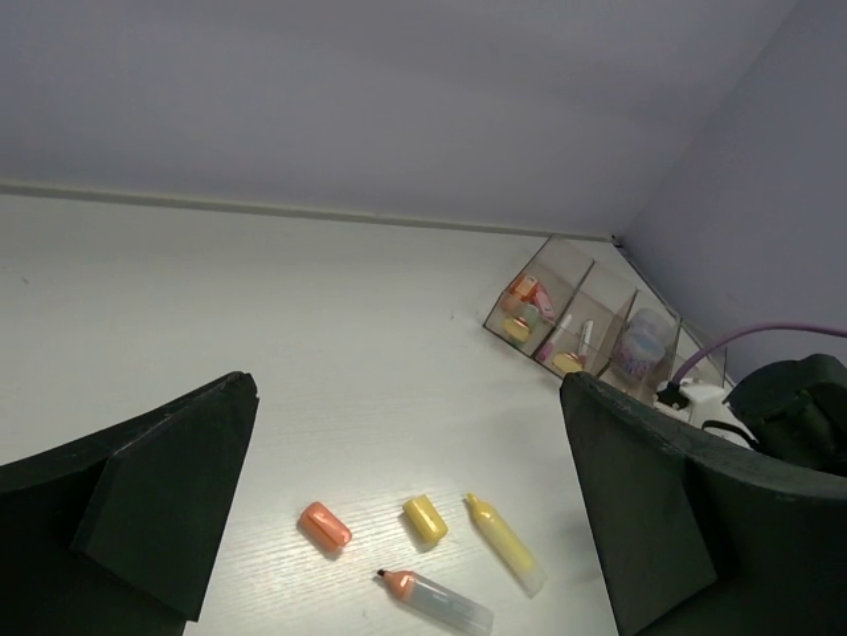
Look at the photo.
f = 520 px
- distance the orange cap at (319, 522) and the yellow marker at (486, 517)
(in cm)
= 15.8
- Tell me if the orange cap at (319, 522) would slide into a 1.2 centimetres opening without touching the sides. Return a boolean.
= False
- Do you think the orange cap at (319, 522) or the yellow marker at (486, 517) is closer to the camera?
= orange cap
